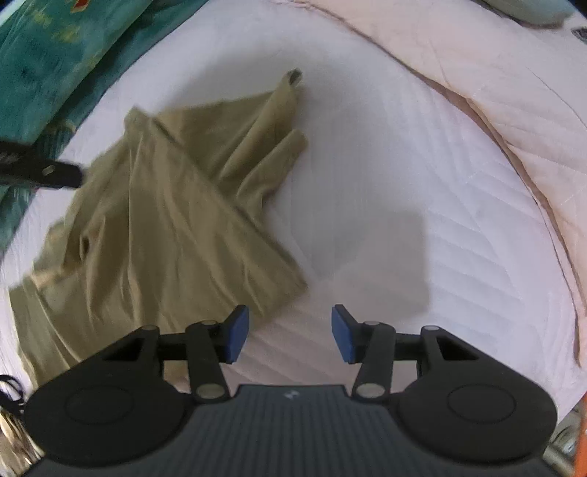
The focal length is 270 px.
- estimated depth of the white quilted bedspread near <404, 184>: 20.8 centimeters
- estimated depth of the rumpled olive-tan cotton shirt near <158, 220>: 24.1 centimeters
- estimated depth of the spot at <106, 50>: 30.2 centimeters
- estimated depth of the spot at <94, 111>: 38.1 centimeters
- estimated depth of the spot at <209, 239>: 22.1 centimeters
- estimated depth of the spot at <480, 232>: 18.2 centimeters
